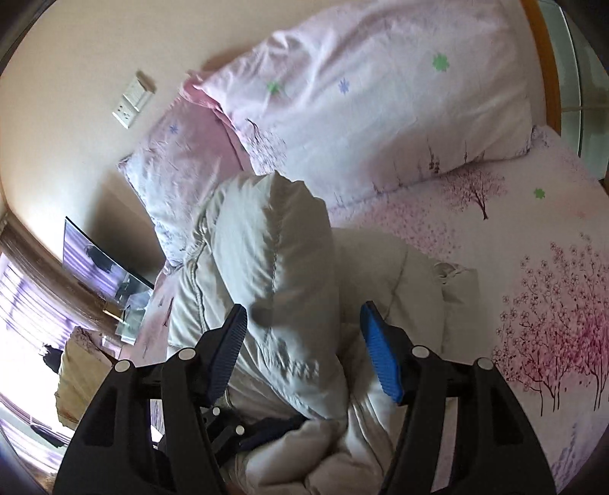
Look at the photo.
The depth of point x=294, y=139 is 0.35 m.
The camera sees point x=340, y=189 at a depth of 0.38 m.
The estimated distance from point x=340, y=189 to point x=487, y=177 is 0.26 m.
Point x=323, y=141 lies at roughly 0.33 m from the camera.
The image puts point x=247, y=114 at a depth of 0.36 m.
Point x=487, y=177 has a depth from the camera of 0.28 m.
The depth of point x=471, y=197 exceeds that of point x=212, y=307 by 0.13 m.
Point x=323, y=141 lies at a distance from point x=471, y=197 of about 0.24 m.
